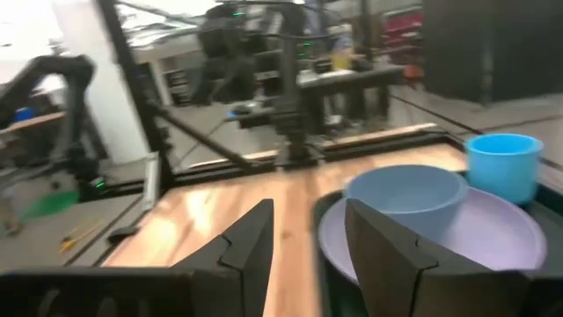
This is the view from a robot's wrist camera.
- Looking at the image, how far left or right of the fingertips is the bowl at pixel [417, 193], in inches?
= right by 7.5
